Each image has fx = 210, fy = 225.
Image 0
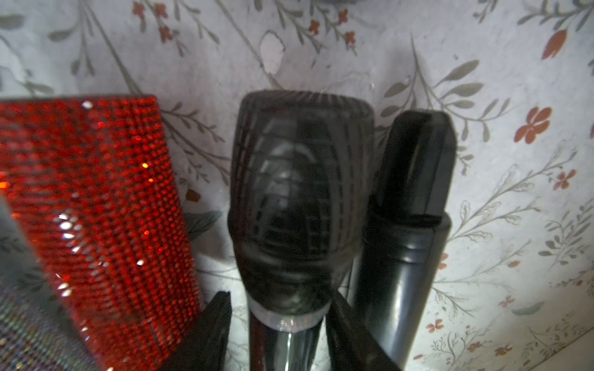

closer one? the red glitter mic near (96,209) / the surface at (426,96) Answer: the red glitter mic near (96,209)
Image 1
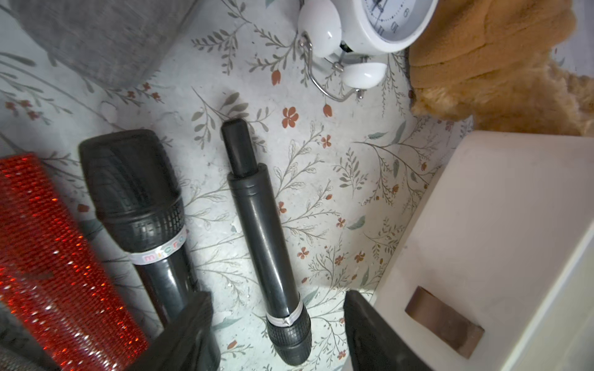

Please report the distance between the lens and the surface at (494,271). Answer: 12.7 cm
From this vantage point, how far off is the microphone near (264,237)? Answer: 16.3 cm
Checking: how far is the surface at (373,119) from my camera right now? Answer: 21.2 cm
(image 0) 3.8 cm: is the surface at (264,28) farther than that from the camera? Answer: yes
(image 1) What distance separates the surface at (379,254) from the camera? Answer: 28.0 cm
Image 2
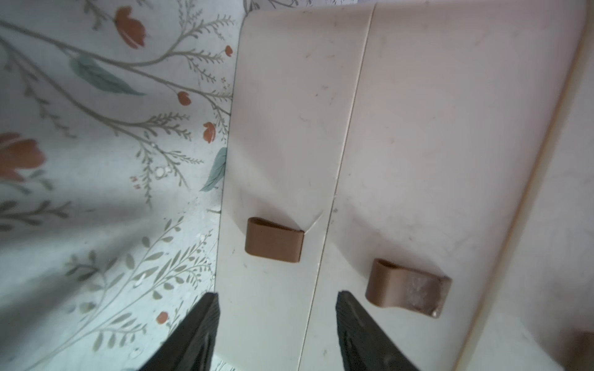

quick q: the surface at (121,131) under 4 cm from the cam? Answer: no
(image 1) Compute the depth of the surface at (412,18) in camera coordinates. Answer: 13.8 cm
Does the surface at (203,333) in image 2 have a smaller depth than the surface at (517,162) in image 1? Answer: yes
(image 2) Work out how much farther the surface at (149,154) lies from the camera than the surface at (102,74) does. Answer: 2.1 cm
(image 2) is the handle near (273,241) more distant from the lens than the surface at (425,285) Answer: yes
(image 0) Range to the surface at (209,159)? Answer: 8.6 cm
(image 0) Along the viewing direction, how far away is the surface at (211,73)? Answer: 7.5 cm
